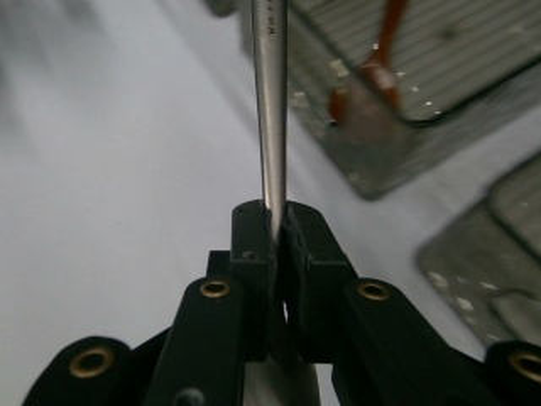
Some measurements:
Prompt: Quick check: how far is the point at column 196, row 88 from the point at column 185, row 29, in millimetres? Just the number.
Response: 59

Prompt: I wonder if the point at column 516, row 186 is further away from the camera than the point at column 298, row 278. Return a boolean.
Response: true

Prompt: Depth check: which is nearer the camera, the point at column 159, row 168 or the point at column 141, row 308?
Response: point at column 141, row 308

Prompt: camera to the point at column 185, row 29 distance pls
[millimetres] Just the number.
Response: 273

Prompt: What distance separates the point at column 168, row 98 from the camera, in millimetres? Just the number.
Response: 247

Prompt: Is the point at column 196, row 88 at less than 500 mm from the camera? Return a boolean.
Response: true

